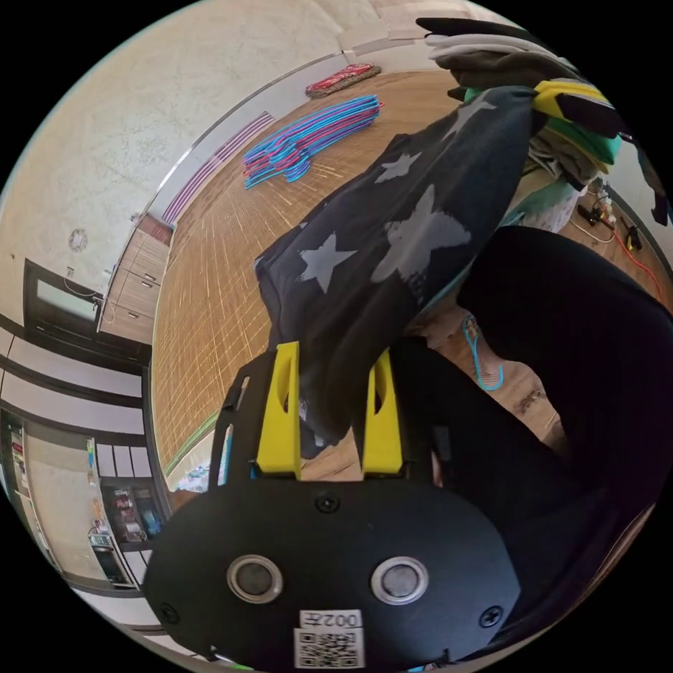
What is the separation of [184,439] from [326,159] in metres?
0.726

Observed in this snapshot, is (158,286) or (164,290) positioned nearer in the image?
(164,290)

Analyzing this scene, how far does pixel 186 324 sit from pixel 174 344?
0.273 ft

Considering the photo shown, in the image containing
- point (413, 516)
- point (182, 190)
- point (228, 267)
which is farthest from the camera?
point (182, 190)

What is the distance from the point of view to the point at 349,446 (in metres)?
0.750

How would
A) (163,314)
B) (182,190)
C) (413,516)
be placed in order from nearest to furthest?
(413,516) < (163,314) < (182,190)

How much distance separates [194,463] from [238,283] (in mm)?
383

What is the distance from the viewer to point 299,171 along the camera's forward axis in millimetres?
400

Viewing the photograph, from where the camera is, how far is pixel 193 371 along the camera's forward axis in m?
0.369

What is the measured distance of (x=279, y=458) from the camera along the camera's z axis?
6.1 cm

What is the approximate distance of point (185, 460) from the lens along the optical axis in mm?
318

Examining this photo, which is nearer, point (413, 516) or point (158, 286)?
point (413, 516)

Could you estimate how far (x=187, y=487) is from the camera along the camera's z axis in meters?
0.365

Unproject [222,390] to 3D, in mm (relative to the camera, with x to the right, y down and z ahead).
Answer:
(-192, 90, 304)

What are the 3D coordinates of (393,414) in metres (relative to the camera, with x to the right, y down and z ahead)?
(0.023, 0.031, 0.076)

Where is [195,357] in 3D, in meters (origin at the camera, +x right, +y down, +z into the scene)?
(-0.307, 0.043, 0.380)

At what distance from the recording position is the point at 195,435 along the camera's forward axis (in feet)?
1.018

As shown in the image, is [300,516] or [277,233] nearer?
[300,516]

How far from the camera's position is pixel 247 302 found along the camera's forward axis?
33.4 cm

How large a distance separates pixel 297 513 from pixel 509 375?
31.92 inches

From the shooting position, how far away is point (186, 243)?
2.671ft

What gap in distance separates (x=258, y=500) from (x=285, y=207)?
47.8cm

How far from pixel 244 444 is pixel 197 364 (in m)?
0.400
